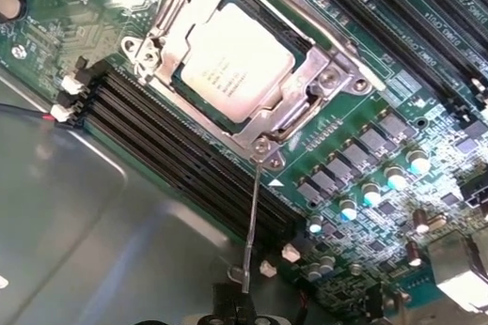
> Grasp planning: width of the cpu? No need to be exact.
4 centimetres
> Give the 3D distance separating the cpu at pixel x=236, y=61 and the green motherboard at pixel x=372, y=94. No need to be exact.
6 centimetres
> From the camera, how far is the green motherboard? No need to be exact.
16 centimetres
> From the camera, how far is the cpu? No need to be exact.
16 centimetres
